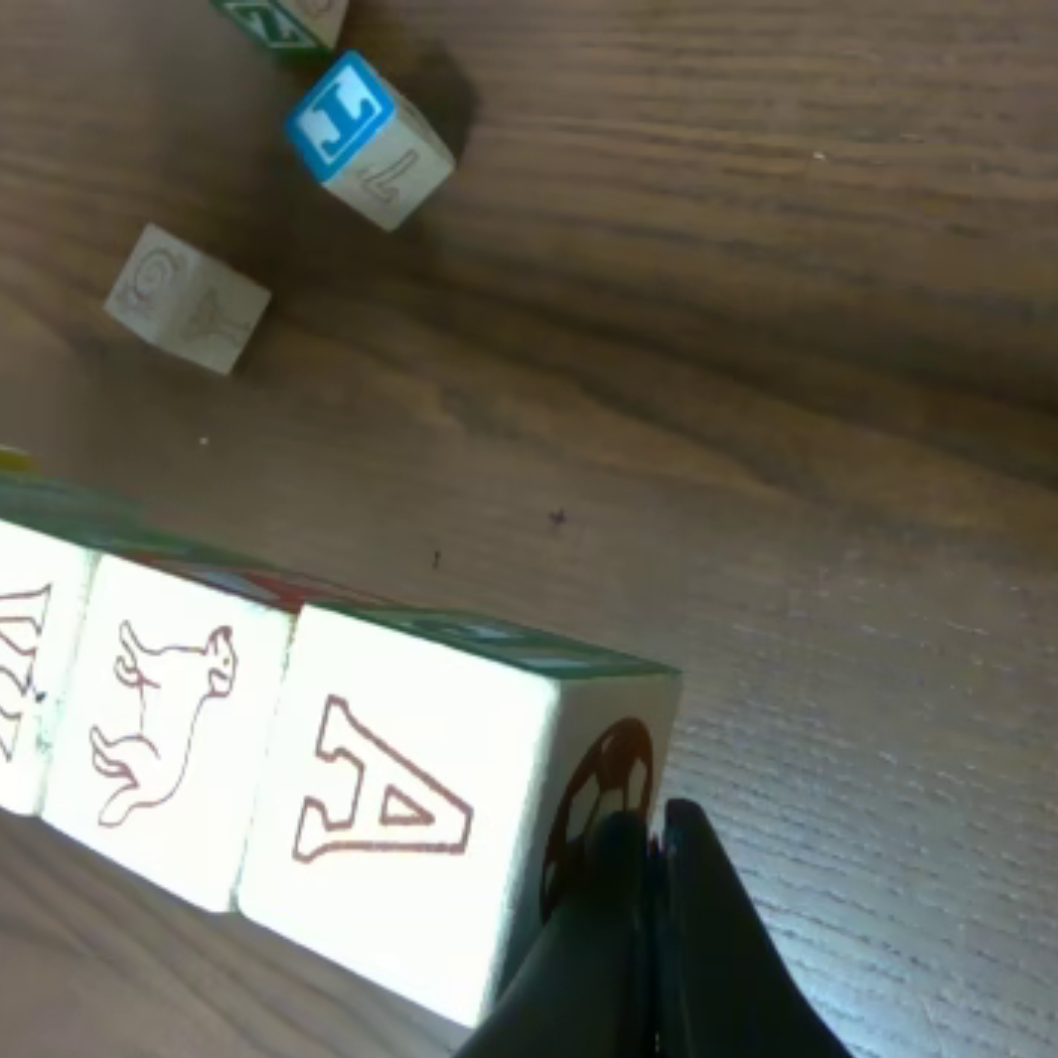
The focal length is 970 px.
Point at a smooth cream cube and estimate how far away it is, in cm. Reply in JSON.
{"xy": [183, 299], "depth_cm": 27.9}
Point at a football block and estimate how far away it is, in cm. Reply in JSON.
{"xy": [469, 728], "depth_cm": 8.0}
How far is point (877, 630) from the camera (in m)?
0.211
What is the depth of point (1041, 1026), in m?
0.185
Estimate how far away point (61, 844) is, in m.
0.302
